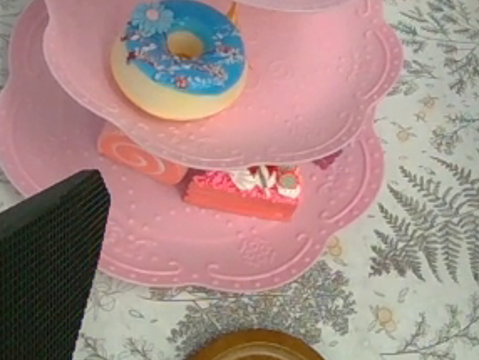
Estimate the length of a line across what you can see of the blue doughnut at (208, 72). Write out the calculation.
Real span: about 6.1 cm
Edge pixels: (126, 29), (246, 62)
Span in the image = sqrt((246 - 126)^2 + (62 - 29)^2) = 124 px
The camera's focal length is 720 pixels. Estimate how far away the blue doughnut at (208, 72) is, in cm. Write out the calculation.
Distance from the camera = focal length * real span / span in the image = 720 * 6.1 / 124 = 35.4 cm
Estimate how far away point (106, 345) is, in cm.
40.8
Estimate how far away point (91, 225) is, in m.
0.14
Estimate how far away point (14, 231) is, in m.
0.10
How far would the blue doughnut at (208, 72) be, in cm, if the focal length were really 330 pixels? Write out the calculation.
Distance from the camera = focal length * real span / span in the image = 330 * 6.1 / 124 = 16.2 cm
